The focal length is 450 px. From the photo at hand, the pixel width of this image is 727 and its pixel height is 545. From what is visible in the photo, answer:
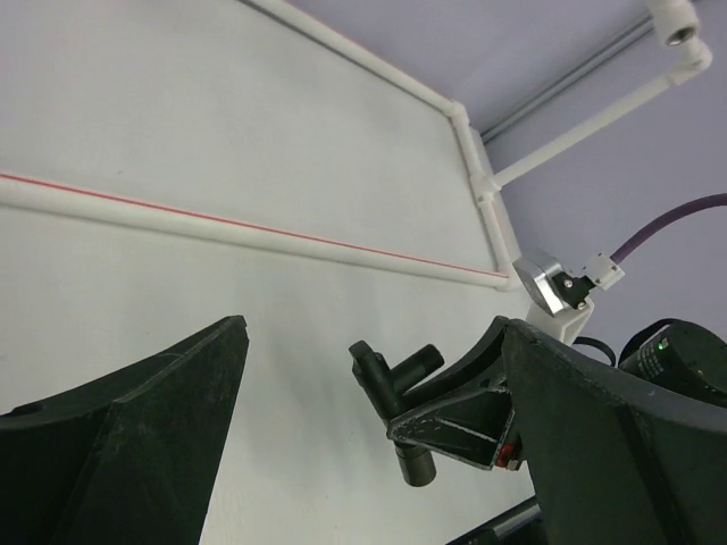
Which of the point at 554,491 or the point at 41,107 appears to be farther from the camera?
the point at 41,107

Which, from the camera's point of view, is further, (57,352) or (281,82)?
(281,82)

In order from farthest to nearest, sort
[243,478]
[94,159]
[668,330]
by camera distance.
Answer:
[94,159] → [243,478] → [668,330]

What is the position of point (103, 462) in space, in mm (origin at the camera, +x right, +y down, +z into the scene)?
(-44, 31, 73)

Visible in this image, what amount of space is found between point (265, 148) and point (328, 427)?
0.323 meters

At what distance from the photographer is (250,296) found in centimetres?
42.6

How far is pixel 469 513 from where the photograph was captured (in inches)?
20.24

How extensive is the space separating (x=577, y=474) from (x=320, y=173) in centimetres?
52.2

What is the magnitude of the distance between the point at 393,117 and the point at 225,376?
0.705m

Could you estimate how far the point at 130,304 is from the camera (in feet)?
1.142

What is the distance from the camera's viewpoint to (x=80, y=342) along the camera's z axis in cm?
31.4

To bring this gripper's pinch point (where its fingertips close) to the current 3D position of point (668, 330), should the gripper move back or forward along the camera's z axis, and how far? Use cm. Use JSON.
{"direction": "forward", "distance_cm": 14.6}

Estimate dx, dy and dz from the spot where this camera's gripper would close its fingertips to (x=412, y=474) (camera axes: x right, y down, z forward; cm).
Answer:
(3.4, 14.0, 20.2)

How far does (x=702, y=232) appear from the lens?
726mm

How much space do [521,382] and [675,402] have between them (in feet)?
0.166

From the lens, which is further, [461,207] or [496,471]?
[461,207]

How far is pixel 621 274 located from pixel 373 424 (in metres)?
0.289

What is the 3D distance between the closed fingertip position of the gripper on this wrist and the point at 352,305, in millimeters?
366

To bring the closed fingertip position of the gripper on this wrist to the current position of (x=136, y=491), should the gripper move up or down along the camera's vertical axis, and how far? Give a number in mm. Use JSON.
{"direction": "down", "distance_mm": 22}

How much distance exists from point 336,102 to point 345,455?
0.492 m

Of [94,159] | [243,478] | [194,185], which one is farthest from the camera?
[194,185]

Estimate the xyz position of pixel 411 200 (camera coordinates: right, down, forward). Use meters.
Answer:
(0.066, -0.114, 0.695)

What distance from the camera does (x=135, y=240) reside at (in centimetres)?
37.1

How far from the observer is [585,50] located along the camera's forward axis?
866mm

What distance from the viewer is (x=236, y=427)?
1.204 ft

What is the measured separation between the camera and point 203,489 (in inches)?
4.51

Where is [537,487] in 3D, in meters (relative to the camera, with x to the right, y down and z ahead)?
(0.044, 0.056, 0.116)
